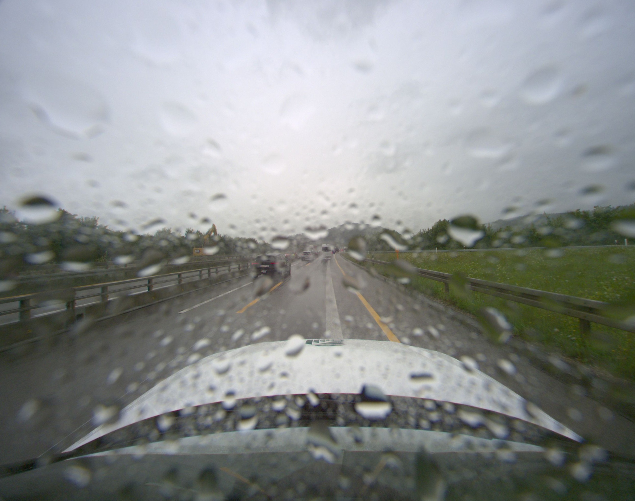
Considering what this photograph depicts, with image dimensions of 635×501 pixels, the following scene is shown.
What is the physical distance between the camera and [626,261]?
439 inches

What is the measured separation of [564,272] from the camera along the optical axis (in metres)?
10.5

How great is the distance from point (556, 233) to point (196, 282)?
1761 inches

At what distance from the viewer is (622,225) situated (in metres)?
29.3

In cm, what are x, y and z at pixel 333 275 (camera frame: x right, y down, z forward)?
(70, 158, 1421)

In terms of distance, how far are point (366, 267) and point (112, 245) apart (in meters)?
44.8

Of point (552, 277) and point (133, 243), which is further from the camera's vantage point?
point (133, 243)

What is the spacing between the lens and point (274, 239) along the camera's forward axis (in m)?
13.2

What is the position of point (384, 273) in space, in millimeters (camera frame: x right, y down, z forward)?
(3811, 1485, 14547)

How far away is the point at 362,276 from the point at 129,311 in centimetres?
1077

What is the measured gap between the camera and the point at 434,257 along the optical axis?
21.9 metres

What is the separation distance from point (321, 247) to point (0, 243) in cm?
3834

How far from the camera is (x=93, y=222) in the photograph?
3919cm

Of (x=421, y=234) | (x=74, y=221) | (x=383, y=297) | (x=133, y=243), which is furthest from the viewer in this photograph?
(x=421, y=234)

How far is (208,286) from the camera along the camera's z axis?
34.4 ft

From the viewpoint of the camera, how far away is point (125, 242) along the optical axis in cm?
4411

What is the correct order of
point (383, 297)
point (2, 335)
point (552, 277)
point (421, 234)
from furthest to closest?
point (421, 234), point (552, 277), point (383, 297), point (2, 335)

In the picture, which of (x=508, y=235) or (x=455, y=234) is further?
(x=455, y=234)

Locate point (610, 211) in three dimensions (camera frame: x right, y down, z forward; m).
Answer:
(36.55, -4.66, 30.05)

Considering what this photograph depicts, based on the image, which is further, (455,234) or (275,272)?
(455,234)

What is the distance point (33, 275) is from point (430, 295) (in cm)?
1665

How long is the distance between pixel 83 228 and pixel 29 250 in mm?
8176

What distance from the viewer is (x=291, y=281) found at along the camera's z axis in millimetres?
13115
